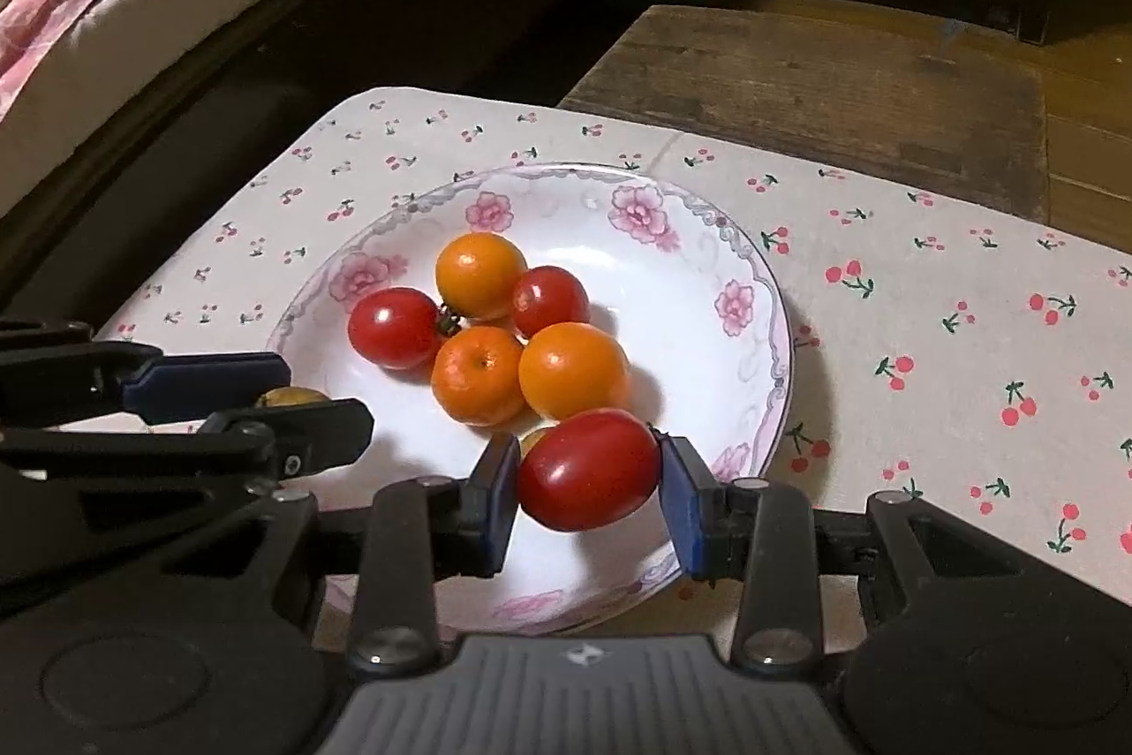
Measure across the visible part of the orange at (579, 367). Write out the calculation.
Physical size ≈ 3.4 cm
Opposite edges: (519, 379), (625, 359)
Size in pixels = √((625 - 519)² + (379 - 359)²) = 108 px
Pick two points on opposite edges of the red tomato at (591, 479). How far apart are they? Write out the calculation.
Physical size ≈ 2.4 cm
Opposite edges: (562, 422), (613, 522)
Size in pixels = √((613 - 562)² + (522 - 422)²) = 112 px
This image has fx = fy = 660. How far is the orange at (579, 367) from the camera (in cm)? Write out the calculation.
Distance = focal length · physical size / size in pixels = 660 · 3.4 / 108 = 20.8 cm
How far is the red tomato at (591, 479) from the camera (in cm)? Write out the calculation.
Distance = focal length · physical size / size in pixels = 660 · 2.4 / 112 = 14.1 cm
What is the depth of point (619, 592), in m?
0.15
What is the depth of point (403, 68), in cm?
51.3
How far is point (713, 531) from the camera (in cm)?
9.8
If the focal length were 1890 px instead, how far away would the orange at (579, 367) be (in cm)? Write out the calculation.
Distance = focal length · physical size / size in pixels = 1890 · 3.4 / 108 = 59.5 cm
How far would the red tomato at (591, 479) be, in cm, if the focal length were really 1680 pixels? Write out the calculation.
Distance = focal length · physical size / size in pixels = 1680 · 2.4 / 112 = 36.0 cm
